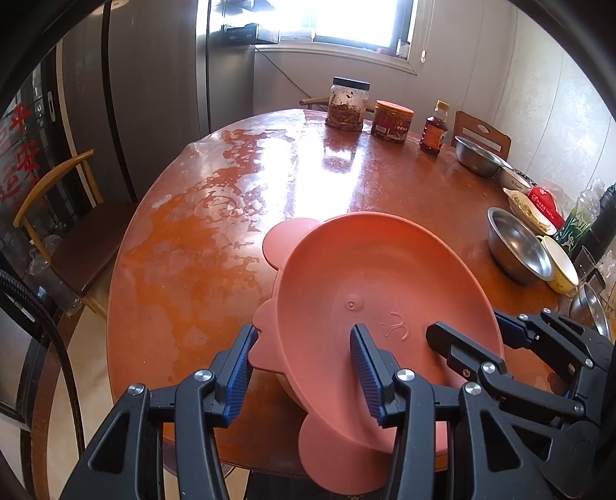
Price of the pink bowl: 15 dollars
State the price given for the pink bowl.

The pink bowl is priced at 15 dollars.

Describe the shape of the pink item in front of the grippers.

It is a round, shallow bowl with rounded tabs sticking out from its rim.

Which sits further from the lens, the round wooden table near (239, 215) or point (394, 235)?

the round wooden table near (239, 215)

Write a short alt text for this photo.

Black robotic grippers reach toward a tilted pink bowl near the edge of a glossy dining table.

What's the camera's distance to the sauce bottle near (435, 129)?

about 450mm

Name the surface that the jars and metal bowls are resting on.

A shiny reddish-brown table

